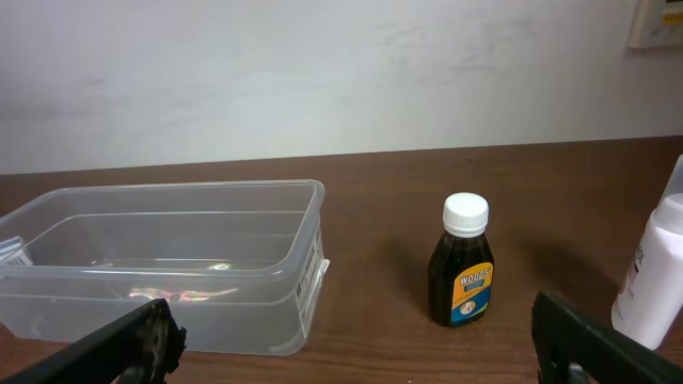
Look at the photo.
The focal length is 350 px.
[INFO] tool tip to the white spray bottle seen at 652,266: 9.5 inches.
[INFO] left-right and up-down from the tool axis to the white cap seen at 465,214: Right 3.4 inches and down 1.7 inches.
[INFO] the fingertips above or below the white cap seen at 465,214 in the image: Below.
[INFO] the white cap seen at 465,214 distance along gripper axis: 5.5 inches.
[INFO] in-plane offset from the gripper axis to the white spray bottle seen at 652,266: Right 8.0 inches and down 2.6 inches.
